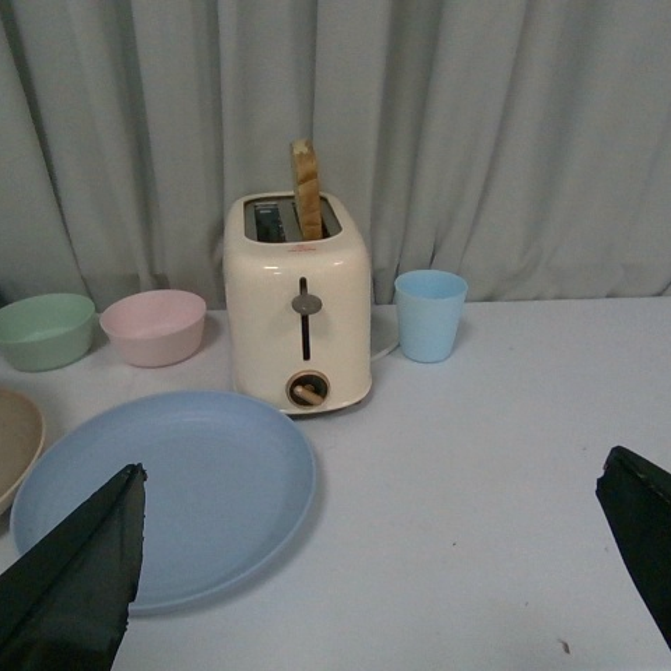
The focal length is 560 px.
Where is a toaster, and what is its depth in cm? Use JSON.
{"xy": [299, 292], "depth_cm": 46.0}
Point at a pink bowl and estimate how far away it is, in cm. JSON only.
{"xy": [144, 343], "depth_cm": 59.4}
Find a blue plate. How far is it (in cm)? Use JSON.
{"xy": [228, 462], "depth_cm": 48.1}
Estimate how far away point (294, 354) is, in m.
0.485
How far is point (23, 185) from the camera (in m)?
0.615
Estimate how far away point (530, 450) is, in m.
0.492
